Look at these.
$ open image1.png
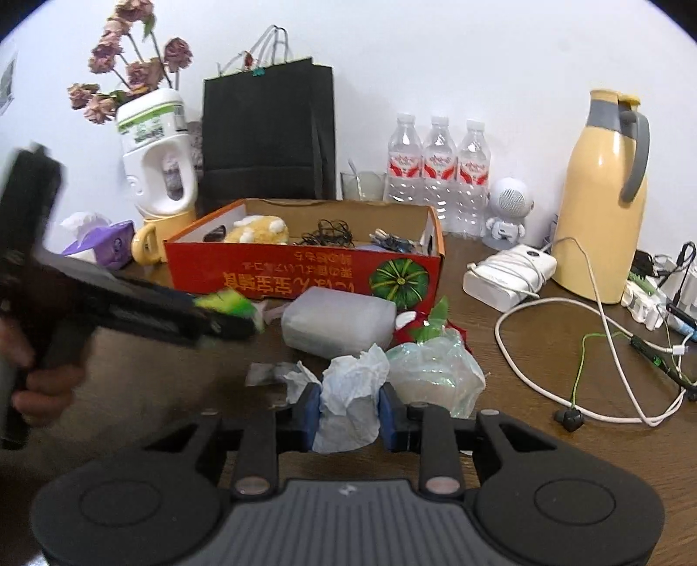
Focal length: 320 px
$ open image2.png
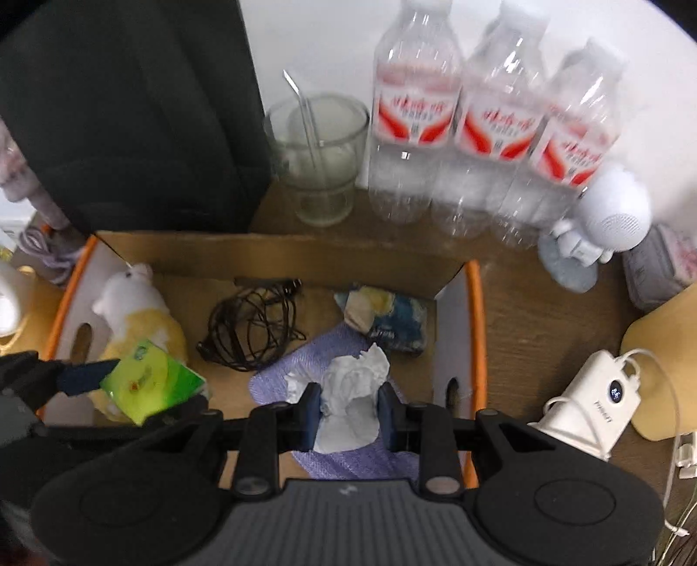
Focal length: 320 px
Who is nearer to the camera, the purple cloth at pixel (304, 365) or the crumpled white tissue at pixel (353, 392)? The crumpled white tissue, I think.
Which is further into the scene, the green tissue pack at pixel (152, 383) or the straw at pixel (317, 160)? Looks like the straw.
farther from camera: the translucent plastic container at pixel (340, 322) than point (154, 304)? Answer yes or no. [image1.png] Yes
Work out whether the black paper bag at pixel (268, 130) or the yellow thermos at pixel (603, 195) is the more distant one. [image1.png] The black paper bag is more distant.
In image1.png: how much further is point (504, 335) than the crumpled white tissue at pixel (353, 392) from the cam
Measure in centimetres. It's 17.5 cm farther away.
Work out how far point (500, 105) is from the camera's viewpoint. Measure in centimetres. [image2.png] It's about 16.5 cm away.
